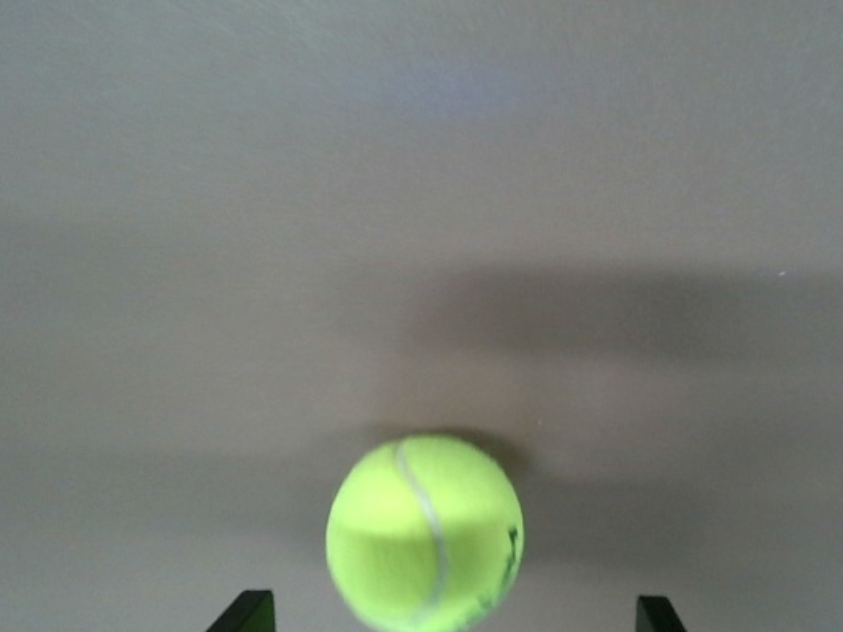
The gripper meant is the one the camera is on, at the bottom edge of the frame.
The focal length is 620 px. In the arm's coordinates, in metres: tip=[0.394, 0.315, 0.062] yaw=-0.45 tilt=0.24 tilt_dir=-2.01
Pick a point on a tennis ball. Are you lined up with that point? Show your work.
Tennis ball: pixel (424, 539)
Spot straight below the gripper: (461, 589)
Gap right in the picture ≈ -0.009 m
Gap up in the picture ≈ 0.014 m
Picture right, in the arm's axes = (cos(yaw), sin(yaw)) = (cos(-0.45), sin(-0.45)) = (0.900, -0.435)
Picture up, in the arm's axes = (-sin(yaw), cos(yaw)) = (0.435, 0.900)
Move = gap right * picture right + gap up * picture up = -0.009 * (0.900, -0.435) + 0.014 * (0.435, 0.900) = (-0.002, 0.017) m
New position = tip + move = (0.394, 0.315) + (-0.002, 0.017) = (0.392, 0.332) m
Distance to move = sqrt((-0.002)^2 + 0.017^2) = 0.017 m
Lined up (within 0.02 m)? 0.017 < 0.02, so yes
